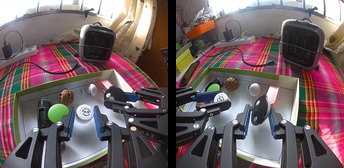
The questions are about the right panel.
| camera-to-grey fan heater near 301,45 distance | 159 mm |
| the white power strip near 235,41 depth | 363 mm |
| real distance the white power strip near 235,41 to the black-and-white disc near 261,111 | 393 mm |
